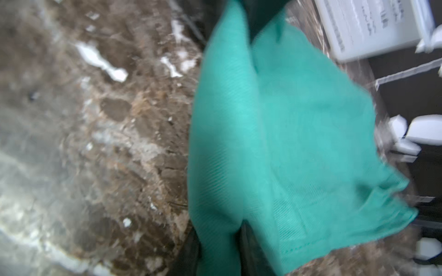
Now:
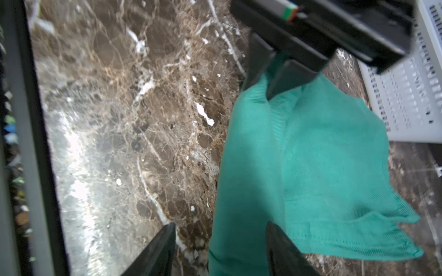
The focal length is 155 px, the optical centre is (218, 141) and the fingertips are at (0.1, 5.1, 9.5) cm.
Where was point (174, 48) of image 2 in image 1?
out of view
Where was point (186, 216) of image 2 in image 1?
[118, 239]
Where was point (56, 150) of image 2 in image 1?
out of view
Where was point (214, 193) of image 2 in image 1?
[159, 185]
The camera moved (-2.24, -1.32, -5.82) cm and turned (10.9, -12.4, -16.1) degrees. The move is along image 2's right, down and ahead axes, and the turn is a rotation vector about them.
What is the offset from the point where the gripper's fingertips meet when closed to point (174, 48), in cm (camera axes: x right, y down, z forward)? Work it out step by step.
Match in image 1: out of view, so can't triangulate
Depth ~ 18.0 cm
Right of the camera ~ -5.1 cm
Down from the camera ~ -10.1 cm
From the fingertips = (right, down, depth) - fingertips = (-5.1, -10.1, 18.0) - (0.1, 5.1, 9.5) = (-5.2, -15.2, 8.5) cm
Would the fingertips close on that exact spot? no
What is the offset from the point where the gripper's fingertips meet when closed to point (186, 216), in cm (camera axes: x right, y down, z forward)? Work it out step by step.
Match in image 1: (118, 239)
Lens distortion: small
With the camera's turn undone = (118, 239) rotated by (-10.9, 12.4, 16.1) degrees = (125, 240)
Parallax in x = 125 - 186 = -61 px
Pixels from centre = 125 - 218 = -93 px
Depth = (focal length * move right - pixels from centre * move ahead) / parallax = (155 * (-2.24) - (-93) * (-5.82)) / (-61) = (-347.2 - 541.26) / (-61) = -888.46 / (-61) = 14.6 cm
Right of the camera ~ -3.1 cm
Down from the camera ~ 6.6 cm
From the fingertips = (right, down, depth) - fingertips = (-3.1, 6.6, 14.6) - (0.1, 5.1, 9.5) = (-3.2, 1.5, 5.1) cm
Would the fingertips close on that exact spot? no
